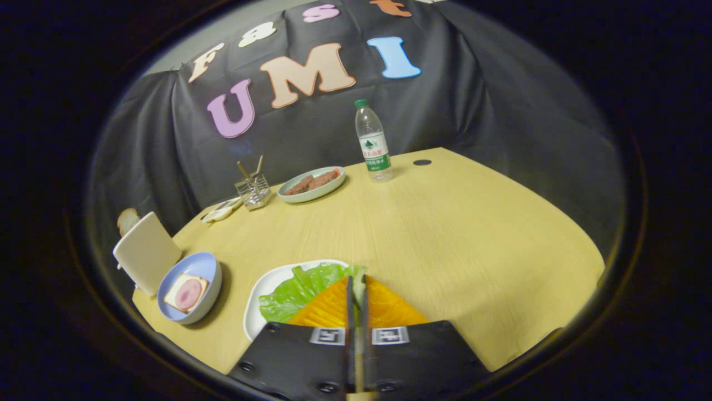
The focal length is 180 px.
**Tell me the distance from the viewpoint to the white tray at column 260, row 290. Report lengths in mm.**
187 mm.

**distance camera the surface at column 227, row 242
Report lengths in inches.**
14.1 in.

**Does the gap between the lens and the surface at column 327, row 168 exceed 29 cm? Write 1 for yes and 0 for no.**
1

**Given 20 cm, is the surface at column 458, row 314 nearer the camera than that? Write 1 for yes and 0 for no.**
1

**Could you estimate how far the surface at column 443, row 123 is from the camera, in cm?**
63.6 cm.

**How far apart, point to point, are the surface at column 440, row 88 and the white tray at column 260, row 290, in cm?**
90.4 cm.

